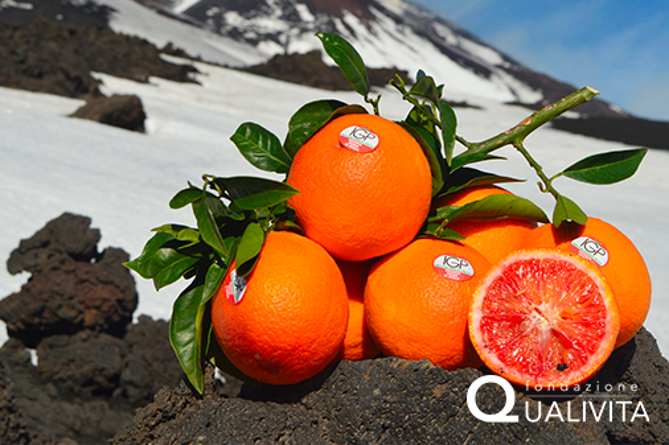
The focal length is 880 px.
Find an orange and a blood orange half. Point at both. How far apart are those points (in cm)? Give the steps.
Orange: pixel (283, 312), depth ≈ 44.4 cm
Blood orange half: pixel (544, 318), depth ≈ 45.3 cm
Gap in the image plane ≈ 13.4 cm
Depth gap = 45.3 − 44.4 = 0.9 cm
Total distance = √(gap in the image plane² + depth gap²) = √(13.4² + 0.9²) = 13.4 cm
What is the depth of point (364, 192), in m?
0.455
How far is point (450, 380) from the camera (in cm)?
44.9
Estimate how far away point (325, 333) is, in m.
0.453
